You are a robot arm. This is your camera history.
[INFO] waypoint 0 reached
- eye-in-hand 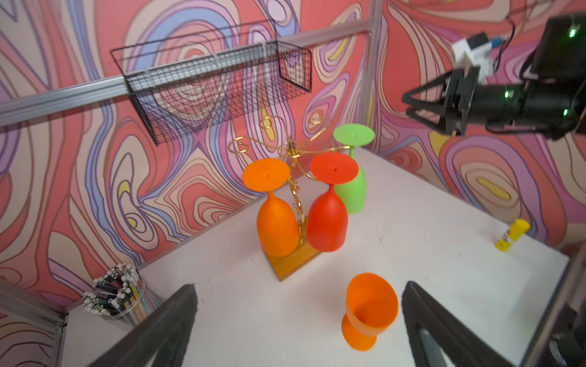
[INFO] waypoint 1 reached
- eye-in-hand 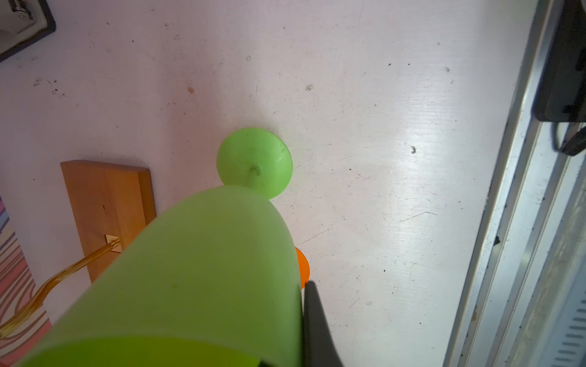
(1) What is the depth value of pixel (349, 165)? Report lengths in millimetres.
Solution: Its depth is about 225 millimetres.
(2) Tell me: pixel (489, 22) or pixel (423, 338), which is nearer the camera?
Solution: It looks like pixel (489, 22) is nearer.
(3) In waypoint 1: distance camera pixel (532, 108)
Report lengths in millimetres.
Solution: Approximately 183 millimetres.
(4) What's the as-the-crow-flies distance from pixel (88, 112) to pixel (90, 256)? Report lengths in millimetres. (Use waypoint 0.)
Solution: Estimated: 372 millimetres.
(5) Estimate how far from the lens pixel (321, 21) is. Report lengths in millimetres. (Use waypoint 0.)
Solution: It's roughly 643 millimetres from the lens.
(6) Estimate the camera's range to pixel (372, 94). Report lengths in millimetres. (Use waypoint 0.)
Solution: Somewhere near 871 millimetres.
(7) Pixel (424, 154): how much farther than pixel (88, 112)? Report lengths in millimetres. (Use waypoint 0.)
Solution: Just about 349 millimetres.
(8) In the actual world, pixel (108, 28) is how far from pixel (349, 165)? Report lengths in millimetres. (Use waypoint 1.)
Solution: They're about 310 millimetres apart.
